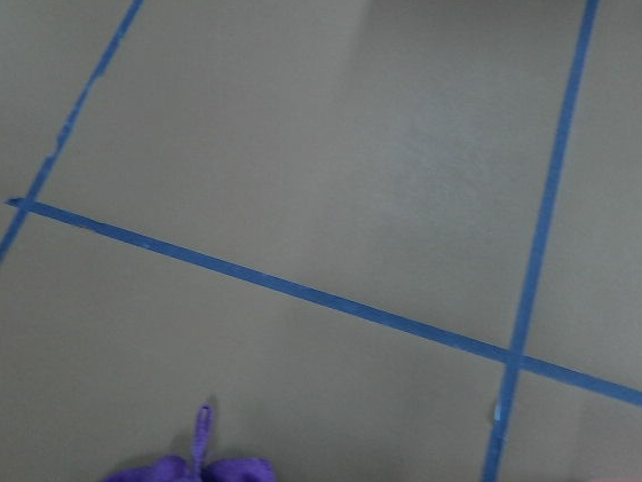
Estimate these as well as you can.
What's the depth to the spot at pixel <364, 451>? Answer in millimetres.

The spot at pixel <364, 451> lies at roughly 360mm from the camera.

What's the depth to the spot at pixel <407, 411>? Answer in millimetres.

The spot at pixel <407, 411> lies at roughly 366mm from the camera.

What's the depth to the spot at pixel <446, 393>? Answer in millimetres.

The spot at pixel <446, 393> lies at roughly 369mm from the camera.

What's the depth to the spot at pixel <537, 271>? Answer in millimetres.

The spot at pixel <537, 271> lies at roughly 393mm from the camera.

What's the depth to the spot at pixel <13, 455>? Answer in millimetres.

The spot at pixel <13, 455> lies at roughly 372mm from the camera.

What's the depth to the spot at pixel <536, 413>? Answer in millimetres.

The spot at pixel <536, 413> lies at roughly 361mm from the camera.

